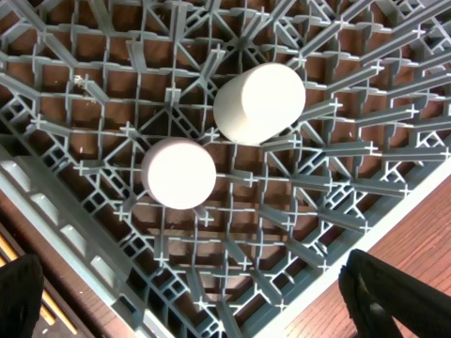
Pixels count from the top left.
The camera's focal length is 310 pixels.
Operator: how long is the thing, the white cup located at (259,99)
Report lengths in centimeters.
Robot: 9.1
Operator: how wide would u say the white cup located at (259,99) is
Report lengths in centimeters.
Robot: 6.1
